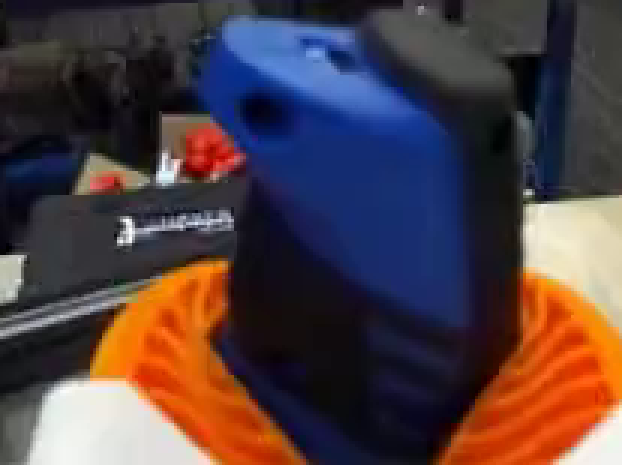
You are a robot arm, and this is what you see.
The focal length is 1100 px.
Measured from the camera, the point at (94,88) is 2.7 meters away.
The point at (608,103) sits 3.1 meters from the camera.
The point at (109,73) is at a depth of 2.7 meters.
